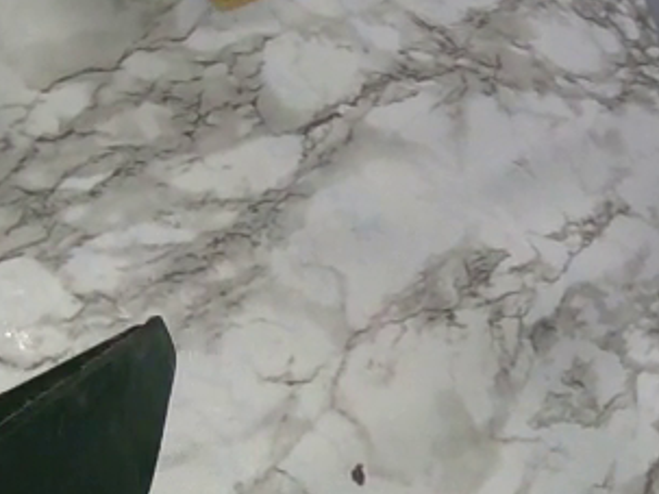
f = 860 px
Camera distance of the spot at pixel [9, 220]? Roughly 34.0 centimetres.
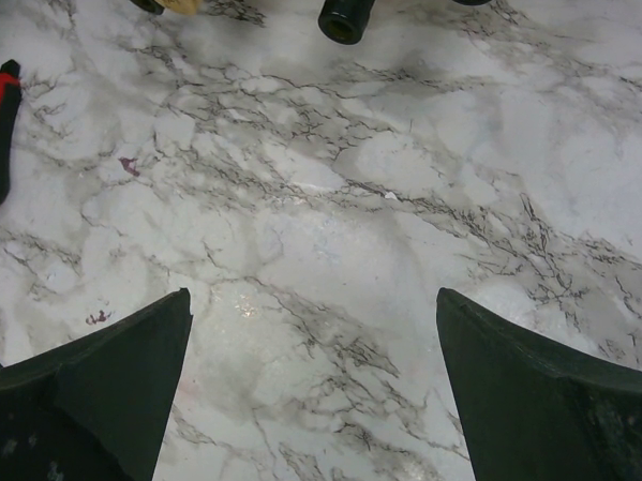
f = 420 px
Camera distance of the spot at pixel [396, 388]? Roughly 29.1 centimetres.
